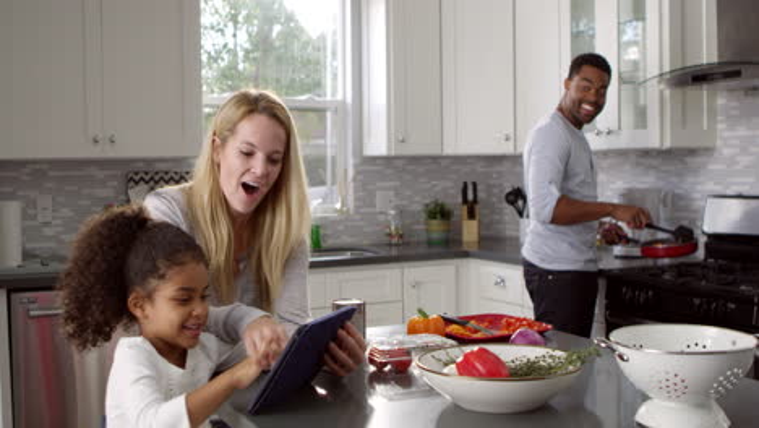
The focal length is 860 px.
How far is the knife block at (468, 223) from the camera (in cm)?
506.6
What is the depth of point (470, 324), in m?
2.230
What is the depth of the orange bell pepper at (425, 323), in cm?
218.8
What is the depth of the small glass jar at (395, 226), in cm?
505.1
